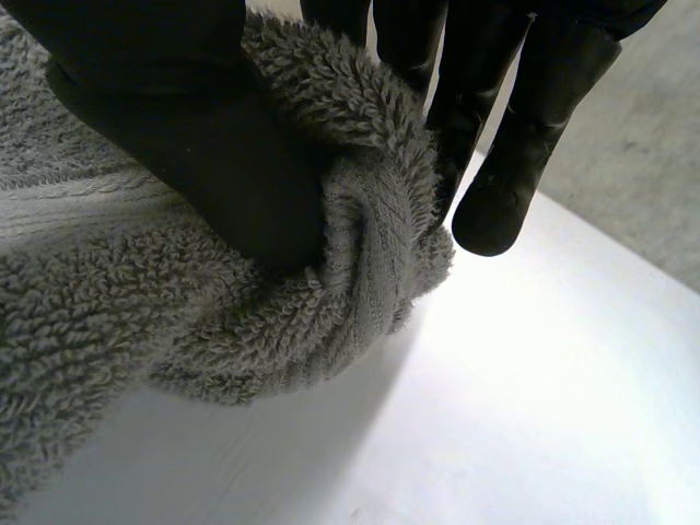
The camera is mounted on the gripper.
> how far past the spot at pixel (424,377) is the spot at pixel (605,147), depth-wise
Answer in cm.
about 34.2 centimeters
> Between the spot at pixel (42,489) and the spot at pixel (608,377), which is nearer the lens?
the spot at pixel (42,489)
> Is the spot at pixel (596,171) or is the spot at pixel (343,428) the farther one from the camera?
the spot at pixel (596,171)
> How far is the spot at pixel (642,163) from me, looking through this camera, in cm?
about 53.9 centimeters
